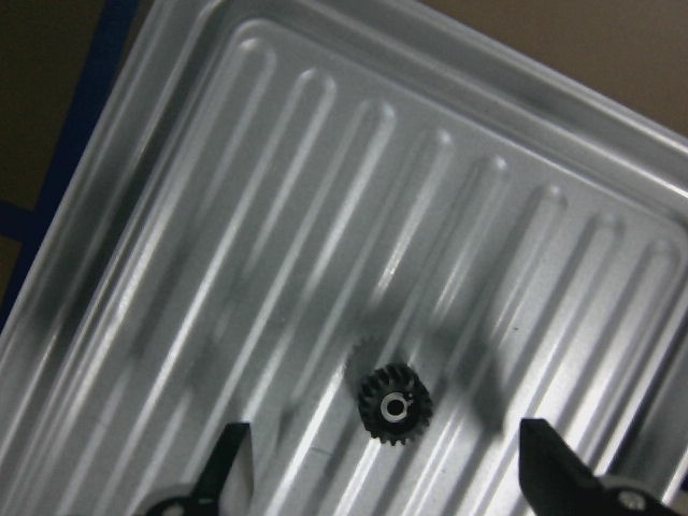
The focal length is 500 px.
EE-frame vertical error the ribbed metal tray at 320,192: Up by 7.8 cm.
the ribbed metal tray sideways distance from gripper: Left by 2.0 cm.
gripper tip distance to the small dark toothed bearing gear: 1.9 cm.
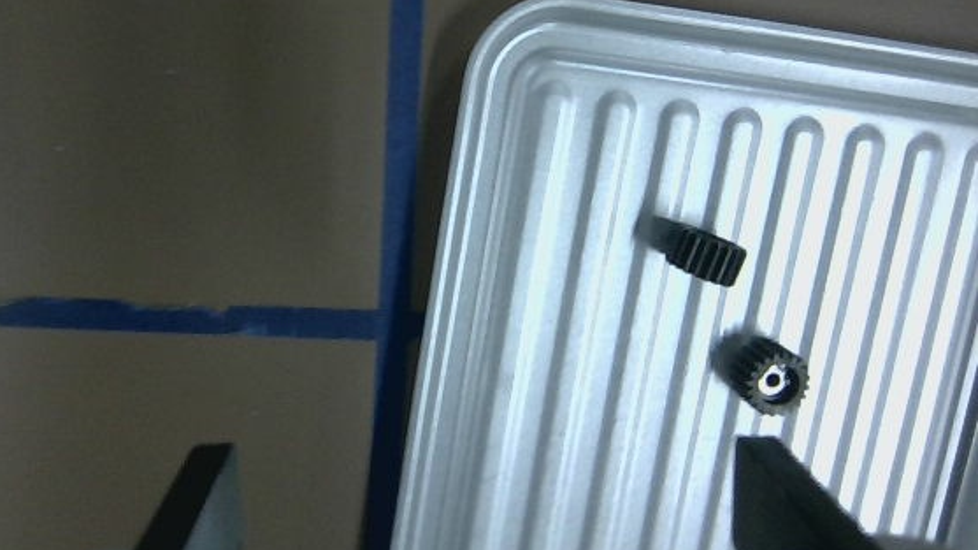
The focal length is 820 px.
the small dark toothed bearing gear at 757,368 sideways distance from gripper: Right by 8.8 cm.
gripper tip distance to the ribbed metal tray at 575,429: 9.7 cm.
